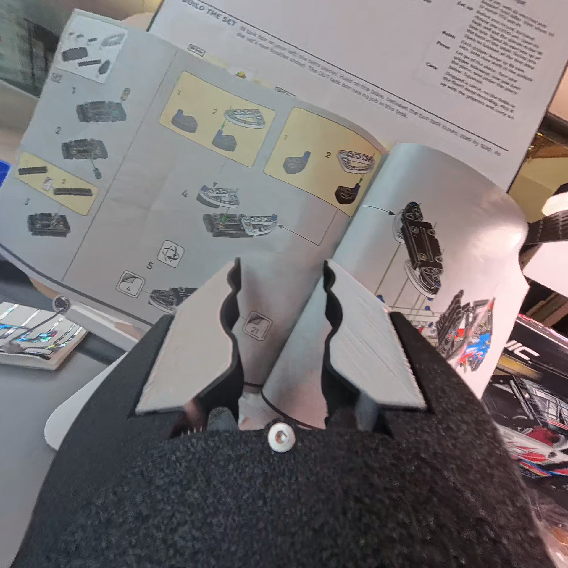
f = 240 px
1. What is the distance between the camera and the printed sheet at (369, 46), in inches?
6.9 inches
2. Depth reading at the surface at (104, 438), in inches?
2.2 inches
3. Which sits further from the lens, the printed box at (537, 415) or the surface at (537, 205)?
the surface at (537, 205)
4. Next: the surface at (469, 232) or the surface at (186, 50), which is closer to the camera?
the surface at (469, 232)
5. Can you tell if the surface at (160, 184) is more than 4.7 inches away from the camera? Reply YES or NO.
YES
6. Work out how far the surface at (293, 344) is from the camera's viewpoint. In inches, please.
6.1 inches
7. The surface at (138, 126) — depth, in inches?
6.9 inches
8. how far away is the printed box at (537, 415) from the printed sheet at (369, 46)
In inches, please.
17.3 inches
